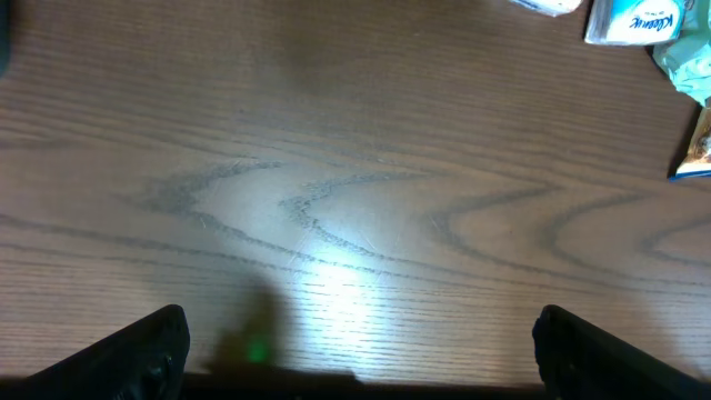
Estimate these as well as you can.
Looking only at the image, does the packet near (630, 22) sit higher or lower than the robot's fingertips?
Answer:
The packet near (630, 22) is higher in the image.
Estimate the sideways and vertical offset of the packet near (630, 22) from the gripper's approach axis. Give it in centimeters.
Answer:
The gripper should go 17.7 cm to the right and 7.4 cm up.
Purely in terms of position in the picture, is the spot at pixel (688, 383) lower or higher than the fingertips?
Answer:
The spot at pixel (688, 383) is lower in the picture.
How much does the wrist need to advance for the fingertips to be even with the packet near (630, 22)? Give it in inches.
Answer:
Around 7.4 in forward.
